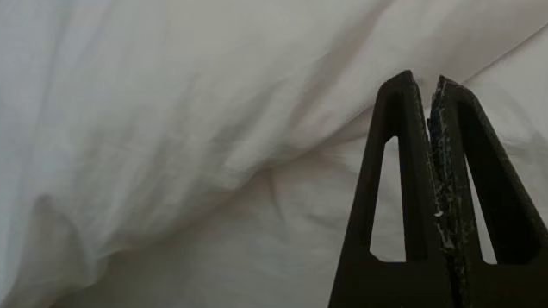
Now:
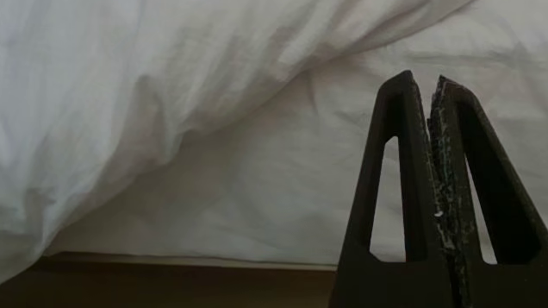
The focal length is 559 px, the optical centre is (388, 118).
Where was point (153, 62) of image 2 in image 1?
[56, 177]
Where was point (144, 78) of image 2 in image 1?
[44, 198]
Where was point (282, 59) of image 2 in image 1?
[229, 164]
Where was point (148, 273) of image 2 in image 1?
out of view
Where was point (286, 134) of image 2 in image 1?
[245, 239]
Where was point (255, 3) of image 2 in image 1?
[191, 95]
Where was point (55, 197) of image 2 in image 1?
out of view
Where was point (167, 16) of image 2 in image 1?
[75, 115]
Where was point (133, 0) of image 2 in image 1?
[32, 91]
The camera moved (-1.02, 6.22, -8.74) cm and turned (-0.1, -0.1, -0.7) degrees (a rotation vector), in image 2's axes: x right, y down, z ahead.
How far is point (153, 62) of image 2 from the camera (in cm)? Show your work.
In image 1: (56, 177)
Lens distortion: small
Without the rotation = (56, 177) rotated by (0.1, 0.1, 0.7) degrees = (57, 172)
Parallax in y = 172 − 62 = 110 px
Pixels from centre = 172 − 118 = 54 px
Depth = (focal length × move down − pixels from centre × move ahead) ÷ parallax = (559 × 6.22 − 54 × (-8.74)) ÷ 110 = (3476.98 − (-471.96)) ÷ 110 = 3948.94 ÷ 110 = 35.9 cm
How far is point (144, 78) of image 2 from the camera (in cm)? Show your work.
In image 1: (44, 198)
Lens distortion: small
Without the rotation = (44, 198) rotated by (0.1, 0.1, 0.7) degrees = (44, 193)
Parallax in y = 193 − 78 = 115 px
Pixels from centre = 193 − 118 = 75 px
Depth = (focal length × move down − pixels from centre × move ahead) ÷ parallax = (559 × 6.22 − 75 × (-8.74)) ÷ 115 = (3476.98 − (-655.5)) ÷ 115 = 4132.48 ÷ 115 = 35.9 cm
